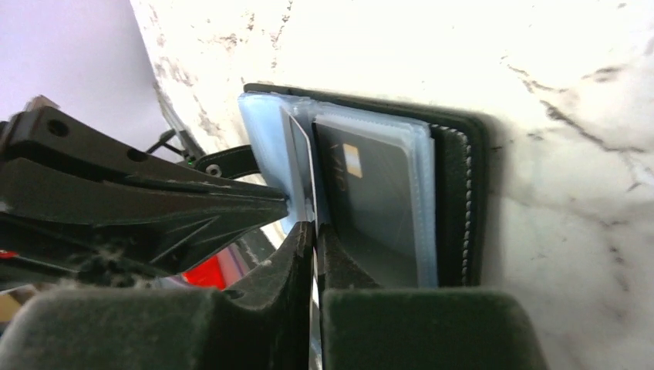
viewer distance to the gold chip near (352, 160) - 119 millimeters
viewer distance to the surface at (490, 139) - 79 millimeters
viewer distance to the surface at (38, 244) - 137 millimeters
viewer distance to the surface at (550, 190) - 71 millimeters
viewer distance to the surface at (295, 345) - 72 millimeters
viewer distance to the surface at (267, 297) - 70 millimeters
